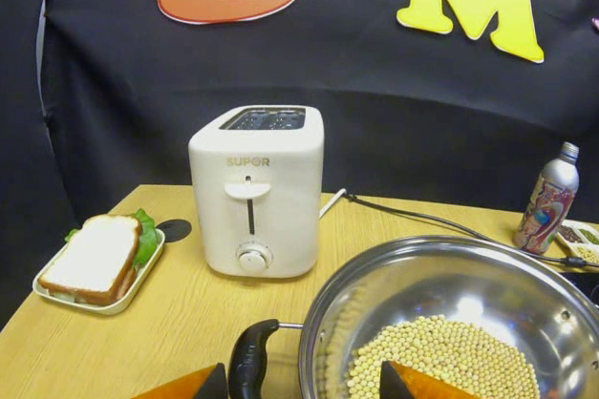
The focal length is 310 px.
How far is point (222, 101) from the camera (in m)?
0.472
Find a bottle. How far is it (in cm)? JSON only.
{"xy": [554, 191], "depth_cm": 30.7}
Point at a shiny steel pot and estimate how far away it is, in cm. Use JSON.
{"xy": [464, 279], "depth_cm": 26.8}
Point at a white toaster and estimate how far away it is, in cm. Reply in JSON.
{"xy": [257, 150], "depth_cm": 22.5}
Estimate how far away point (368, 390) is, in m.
0.200
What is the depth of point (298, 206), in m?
0.259
